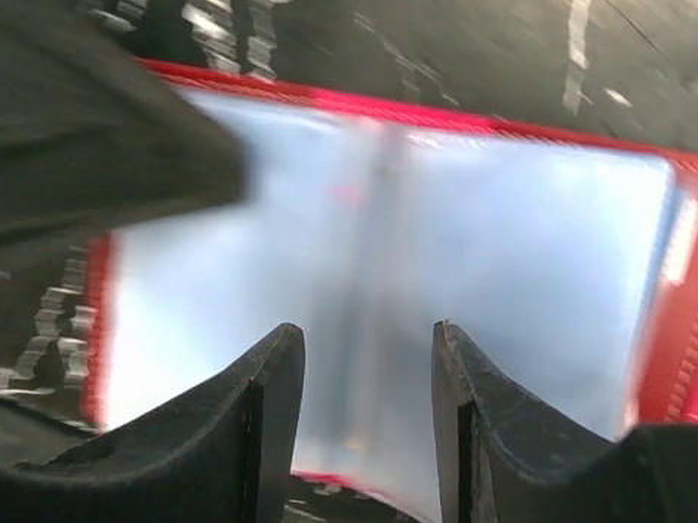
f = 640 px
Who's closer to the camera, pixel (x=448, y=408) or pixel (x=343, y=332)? Pixel (x=448, y=408)
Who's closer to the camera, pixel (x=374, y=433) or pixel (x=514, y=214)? Pixel (x=514, y=214)
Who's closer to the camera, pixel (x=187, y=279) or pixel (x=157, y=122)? Pixel (x=157, y=122)
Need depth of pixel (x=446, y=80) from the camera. 5.9 inches
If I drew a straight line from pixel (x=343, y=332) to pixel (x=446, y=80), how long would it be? 2.7 inches
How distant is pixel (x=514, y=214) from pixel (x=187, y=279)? 3.6 inches
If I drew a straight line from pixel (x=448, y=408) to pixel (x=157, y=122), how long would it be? 3.3 inches
